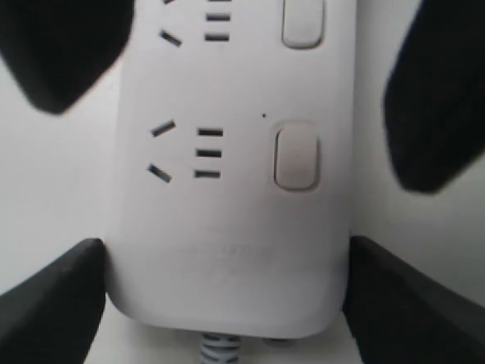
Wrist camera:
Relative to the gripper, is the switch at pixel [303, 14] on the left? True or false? False.
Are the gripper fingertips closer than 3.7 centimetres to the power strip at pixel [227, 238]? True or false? True.
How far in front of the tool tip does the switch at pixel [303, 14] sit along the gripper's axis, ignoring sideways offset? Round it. About 3 centimetres, forward only.
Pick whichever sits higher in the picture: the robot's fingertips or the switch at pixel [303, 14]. The switch at pixel [303, 14] is higher in the picture.
